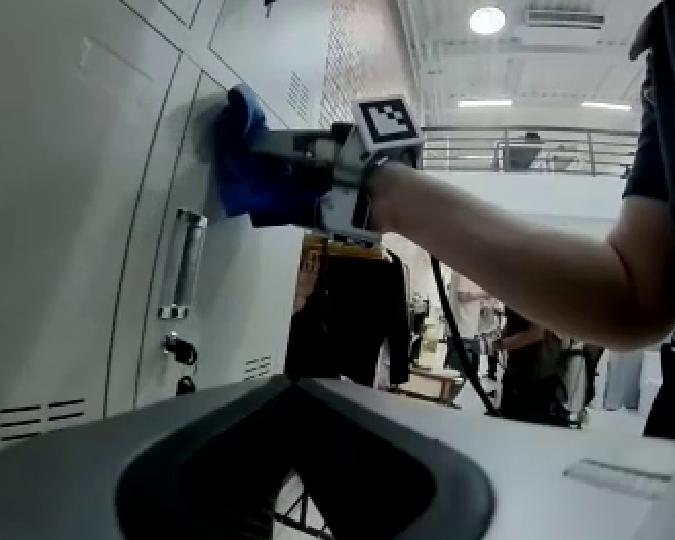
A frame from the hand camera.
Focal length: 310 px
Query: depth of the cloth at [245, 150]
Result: From the viewpoint of this photo, the cloth at [245, 150] is 311mm away.
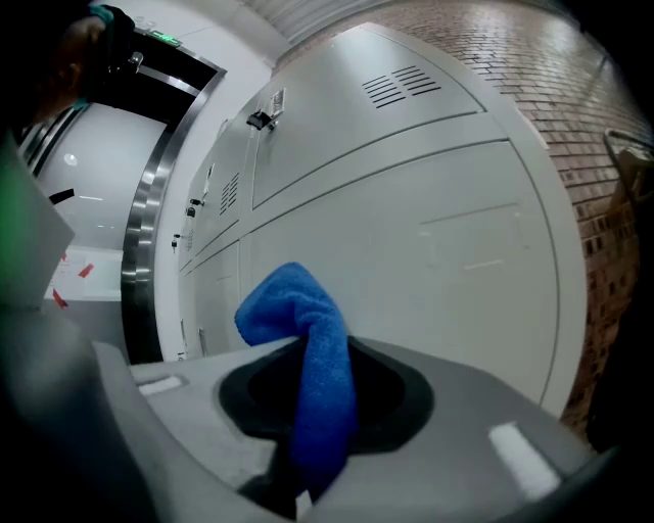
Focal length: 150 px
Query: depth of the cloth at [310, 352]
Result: From the viewpoint of this photo, the cloth at [310, 352] is 87mm away.
